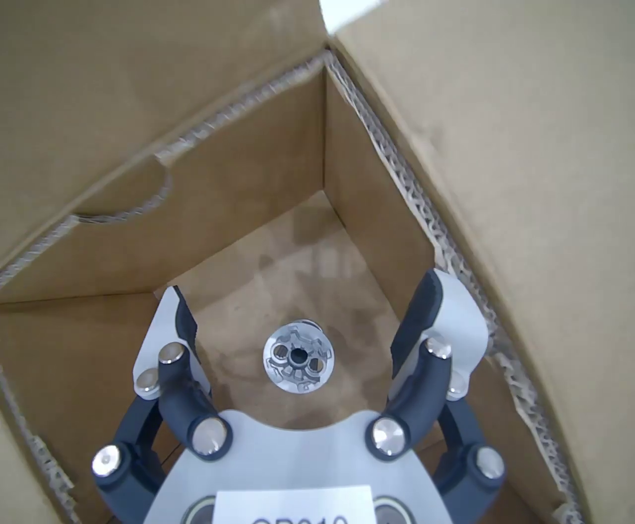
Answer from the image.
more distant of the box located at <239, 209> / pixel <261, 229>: pixel <261, 229>
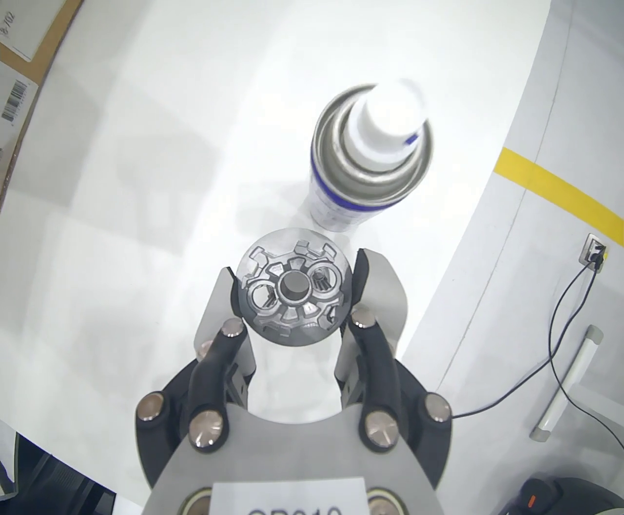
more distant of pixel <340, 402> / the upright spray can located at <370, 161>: pixel <340, 402>
